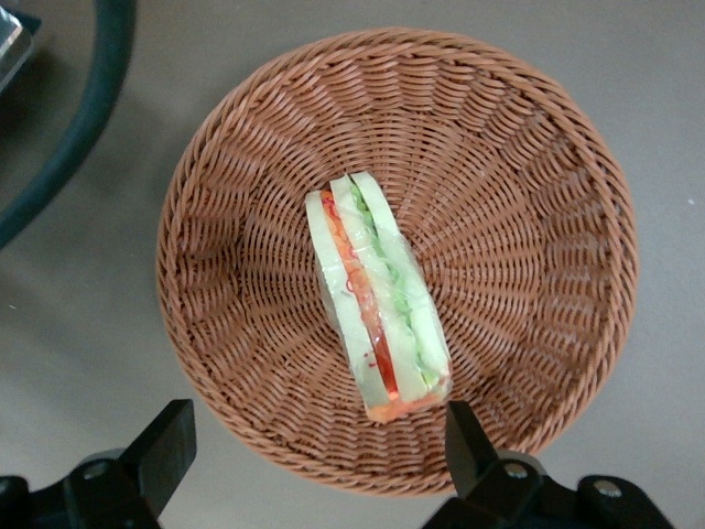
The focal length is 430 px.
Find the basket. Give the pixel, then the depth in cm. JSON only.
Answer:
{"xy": [517, 144], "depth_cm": 26.8}

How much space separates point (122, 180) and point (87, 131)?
41mm

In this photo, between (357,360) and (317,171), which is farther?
(317,171)

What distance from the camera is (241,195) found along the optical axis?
292mm

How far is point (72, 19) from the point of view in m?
0.296

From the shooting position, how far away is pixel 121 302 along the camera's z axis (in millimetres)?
335

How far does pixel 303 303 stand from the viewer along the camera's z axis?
1.012ft

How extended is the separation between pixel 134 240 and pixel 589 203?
31.6 centimetres

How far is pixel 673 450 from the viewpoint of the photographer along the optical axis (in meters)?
0.329

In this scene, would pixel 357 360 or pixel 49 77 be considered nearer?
pixel 357 360

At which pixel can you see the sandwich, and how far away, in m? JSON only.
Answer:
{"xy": [380, 298], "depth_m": 0.221}

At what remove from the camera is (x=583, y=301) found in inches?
10.59

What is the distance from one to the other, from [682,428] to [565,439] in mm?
86

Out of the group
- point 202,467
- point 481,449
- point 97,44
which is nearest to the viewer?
point 481,449

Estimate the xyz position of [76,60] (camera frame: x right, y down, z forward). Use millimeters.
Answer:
(-198, -149, 301)

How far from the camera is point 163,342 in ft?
1.112

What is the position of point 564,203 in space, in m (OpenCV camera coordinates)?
(0.131, -0.042, 0.266)

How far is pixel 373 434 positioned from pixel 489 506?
233 millimetres

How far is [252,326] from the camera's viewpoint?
317 millimetres
